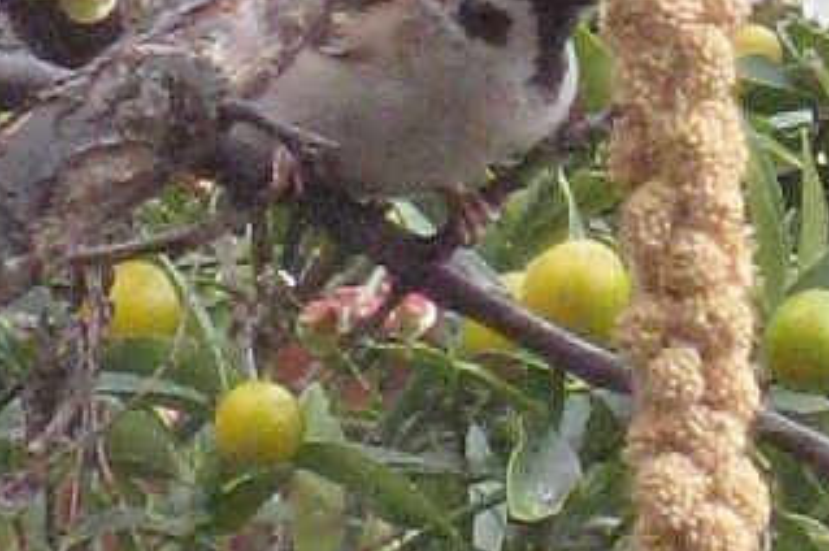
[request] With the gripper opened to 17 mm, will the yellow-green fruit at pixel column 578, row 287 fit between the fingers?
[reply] no
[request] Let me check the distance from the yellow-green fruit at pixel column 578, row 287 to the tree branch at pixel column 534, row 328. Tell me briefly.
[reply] Approximately 40 mm.
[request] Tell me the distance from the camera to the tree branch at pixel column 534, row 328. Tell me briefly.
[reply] 940 mm from the camera.
